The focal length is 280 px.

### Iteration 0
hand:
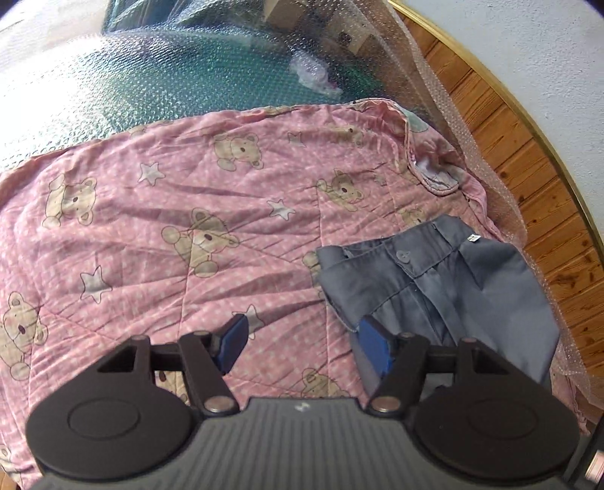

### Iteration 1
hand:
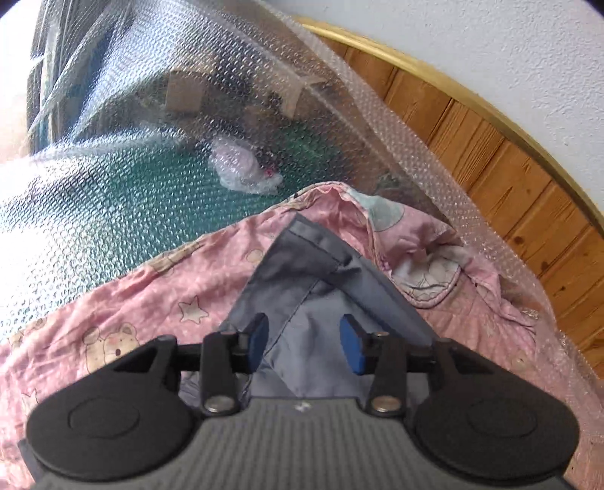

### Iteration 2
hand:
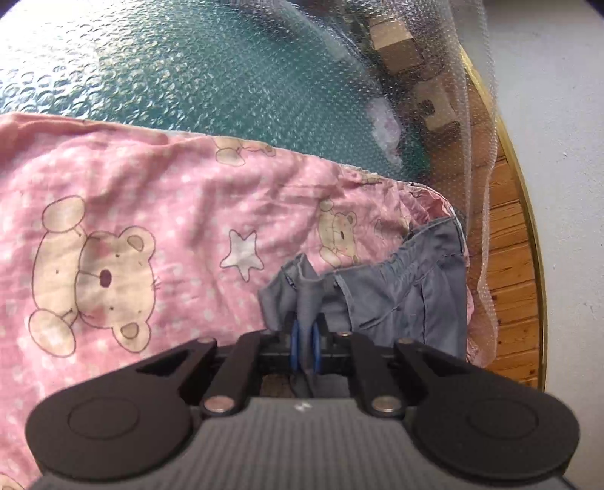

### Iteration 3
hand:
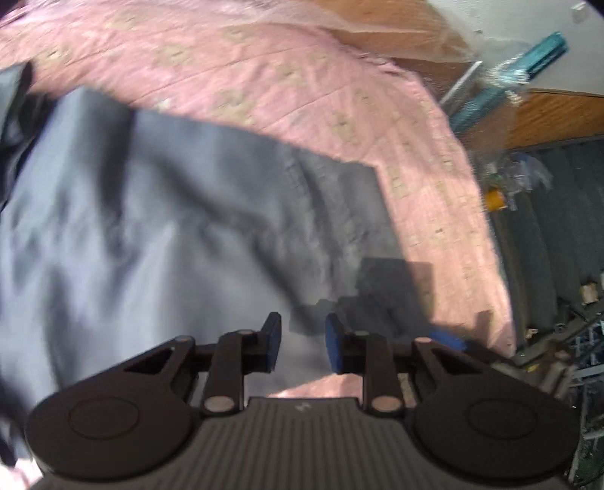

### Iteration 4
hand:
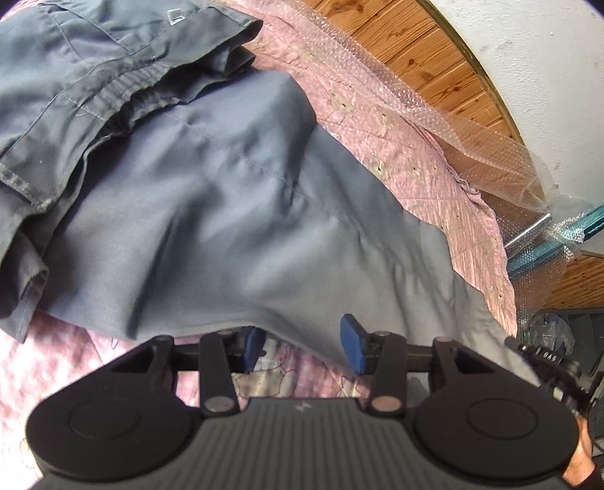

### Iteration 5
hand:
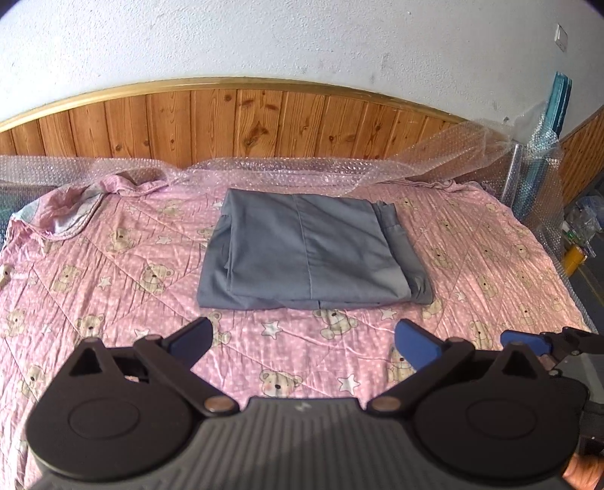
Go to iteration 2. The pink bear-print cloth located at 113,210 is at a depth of 94 millimeters.
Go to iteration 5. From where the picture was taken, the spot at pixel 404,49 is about 459 millimeters away.
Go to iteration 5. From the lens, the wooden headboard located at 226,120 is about 495 millimeters away.
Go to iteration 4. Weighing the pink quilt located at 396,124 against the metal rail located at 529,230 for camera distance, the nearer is the pink quilt.
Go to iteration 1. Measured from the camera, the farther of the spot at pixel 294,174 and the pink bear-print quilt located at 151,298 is the spot at pixel 294,174.
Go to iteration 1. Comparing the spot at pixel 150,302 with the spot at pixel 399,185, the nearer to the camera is the spot at pixel 150,302.
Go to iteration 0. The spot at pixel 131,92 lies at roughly 262 millimeters from the camera.
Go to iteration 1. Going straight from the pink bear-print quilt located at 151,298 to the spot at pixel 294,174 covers 264 millimeters.
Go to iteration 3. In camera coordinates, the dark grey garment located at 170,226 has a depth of 199 millimeters.
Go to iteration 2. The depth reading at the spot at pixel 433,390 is 61 millimeters.
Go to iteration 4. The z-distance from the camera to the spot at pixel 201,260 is 166 millimeters.
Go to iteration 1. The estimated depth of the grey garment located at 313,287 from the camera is 230 millimeters.
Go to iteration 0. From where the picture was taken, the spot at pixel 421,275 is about 275 millimeters away.
